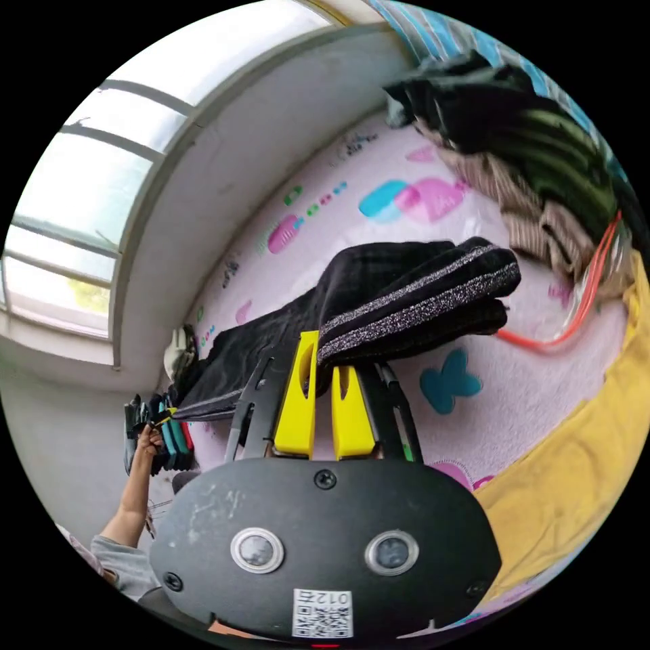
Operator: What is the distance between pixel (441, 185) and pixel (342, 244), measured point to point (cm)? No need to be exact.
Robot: 31 centimeters
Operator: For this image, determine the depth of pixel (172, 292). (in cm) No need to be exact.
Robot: 94 centimeters
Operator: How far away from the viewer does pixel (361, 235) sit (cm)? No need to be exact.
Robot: 44 centimeters
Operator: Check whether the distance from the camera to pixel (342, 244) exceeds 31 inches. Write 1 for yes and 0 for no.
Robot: 0
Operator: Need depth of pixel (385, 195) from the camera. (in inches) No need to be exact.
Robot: 17 inches
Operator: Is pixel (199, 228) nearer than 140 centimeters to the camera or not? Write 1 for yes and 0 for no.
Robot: 1
